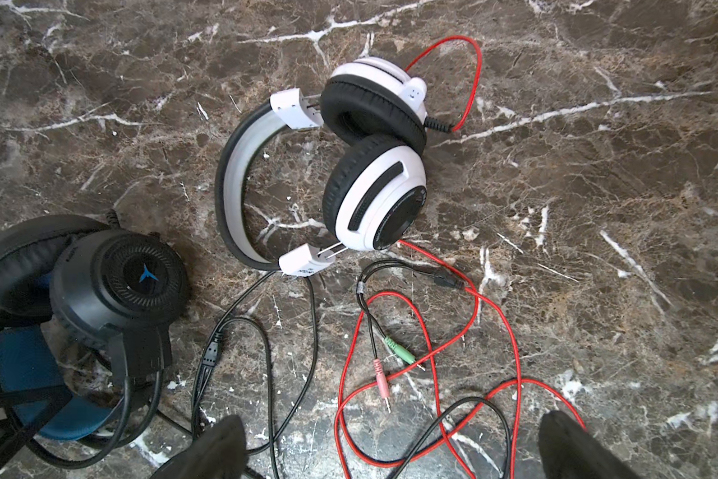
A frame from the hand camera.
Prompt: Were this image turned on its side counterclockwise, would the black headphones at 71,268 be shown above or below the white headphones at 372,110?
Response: below

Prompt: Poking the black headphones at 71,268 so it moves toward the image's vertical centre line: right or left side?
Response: left

